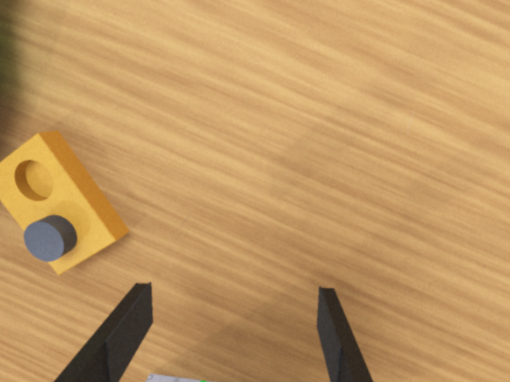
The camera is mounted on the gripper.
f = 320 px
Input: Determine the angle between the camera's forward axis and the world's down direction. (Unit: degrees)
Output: 18
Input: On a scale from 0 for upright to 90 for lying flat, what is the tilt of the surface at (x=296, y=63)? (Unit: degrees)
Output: 90
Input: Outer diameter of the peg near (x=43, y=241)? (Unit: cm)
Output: 2
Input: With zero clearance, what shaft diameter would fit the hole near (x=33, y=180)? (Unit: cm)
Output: 2
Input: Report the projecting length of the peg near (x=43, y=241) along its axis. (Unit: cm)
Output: 1
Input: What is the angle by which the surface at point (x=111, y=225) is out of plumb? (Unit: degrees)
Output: 1
